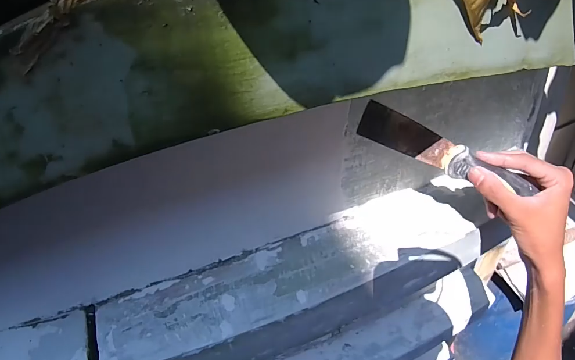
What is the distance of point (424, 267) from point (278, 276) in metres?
0.160

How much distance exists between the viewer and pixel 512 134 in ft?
1.439

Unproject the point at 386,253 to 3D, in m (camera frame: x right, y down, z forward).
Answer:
(0.100, 0.074, 0.348)

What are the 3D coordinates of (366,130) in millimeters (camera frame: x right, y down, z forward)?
(71, -45, 317)

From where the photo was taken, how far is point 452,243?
13.91 inches

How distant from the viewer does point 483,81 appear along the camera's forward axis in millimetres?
352

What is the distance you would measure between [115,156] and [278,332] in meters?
0.233

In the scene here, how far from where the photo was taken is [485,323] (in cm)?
104.5

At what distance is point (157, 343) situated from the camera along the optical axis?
28.3 centimetres

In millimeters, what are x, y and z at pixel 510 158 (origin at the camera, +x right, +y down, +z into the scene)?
(196, -22, 271)

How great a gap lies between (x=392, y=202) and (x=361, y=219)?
0.047 metres

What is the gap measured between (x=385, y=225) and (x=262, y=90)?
0.864ft

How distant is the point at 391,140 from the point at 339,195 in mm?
87

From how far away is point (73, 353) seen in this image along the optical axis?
0.272 metres

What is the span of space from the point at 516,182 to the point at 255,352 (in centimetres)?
29.6

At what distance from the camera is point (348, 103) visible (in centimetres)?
31.3

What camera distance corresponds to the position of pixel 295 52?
15.5cm

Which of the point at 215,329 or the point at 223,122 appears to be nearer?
the point at 223,122

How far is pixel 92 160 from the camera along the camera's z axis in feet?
0.469
